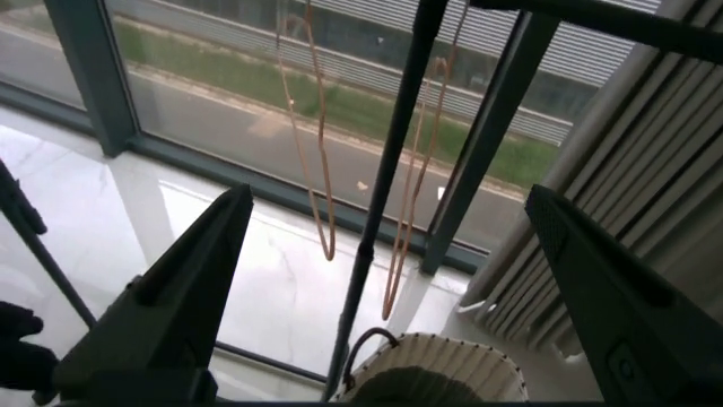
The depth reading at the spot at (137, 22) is 135.6 cm.
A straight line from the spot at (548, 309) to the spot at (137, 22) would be 179.6 cm long.
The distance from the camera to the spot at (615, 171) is 85.9 cm.
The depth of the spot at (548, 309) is 121.6 cm.
